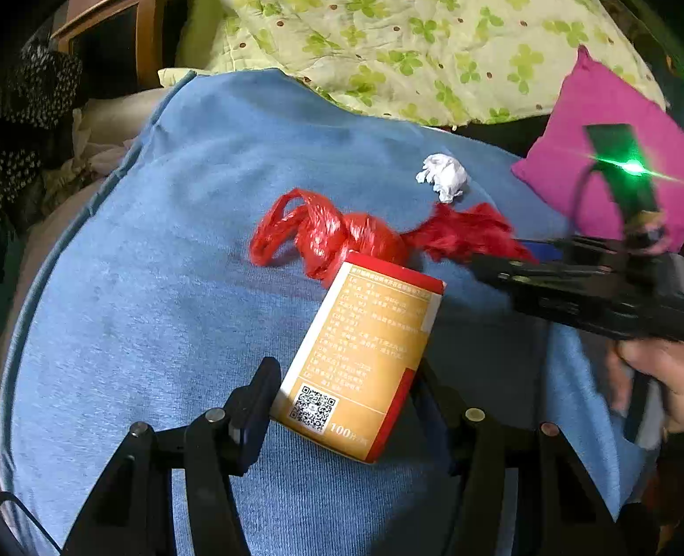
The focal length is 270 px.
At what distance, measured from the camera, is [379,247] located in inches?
6.70

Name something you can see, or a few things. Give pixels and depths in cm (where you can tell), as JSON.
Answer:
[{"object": "crumpled white tissue", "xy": [445, 176], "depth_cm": 26.4}, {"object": "wooden cabinet", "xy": [105, 35]}, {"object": "magenta pillow", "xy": [562, 145]}, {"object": "blue blanket", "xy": [165, 299], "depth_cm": 15.5}, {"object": "green clover quilt", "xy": [430, 49]}, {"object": "knotted red plastic bag", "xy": [329, 234], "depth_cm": 17.1}]

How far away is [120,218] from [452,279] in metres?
0.323

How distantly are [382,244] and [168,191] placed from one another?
0.748ft

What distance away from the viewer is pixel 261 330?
156mm

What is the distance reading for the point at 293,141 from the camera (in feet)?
1.114

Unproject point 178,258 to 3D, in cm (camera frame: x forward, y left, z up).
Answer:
(17.9, 12.5, 1.6)

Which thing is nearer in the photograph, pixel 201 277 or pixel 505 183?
pixel 201 277

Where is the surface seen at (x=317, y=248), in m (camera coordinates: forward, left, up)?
(0.173, 0.016, 0.019)

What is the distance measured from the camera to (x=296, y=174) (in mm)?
275

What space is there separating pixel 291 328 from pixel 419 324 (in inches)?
3.49

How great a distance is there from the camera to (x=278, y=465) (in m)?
0.107

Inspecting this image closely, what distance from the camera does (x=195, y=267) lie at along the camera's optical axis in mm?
176

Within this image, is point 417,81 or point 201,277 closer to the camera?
point 201,277

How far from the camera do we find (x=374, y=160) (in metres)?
0.330

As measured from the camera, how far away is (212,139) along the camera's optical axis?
1.062ft

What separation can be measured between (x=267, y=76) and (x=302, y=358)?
1.624 ft
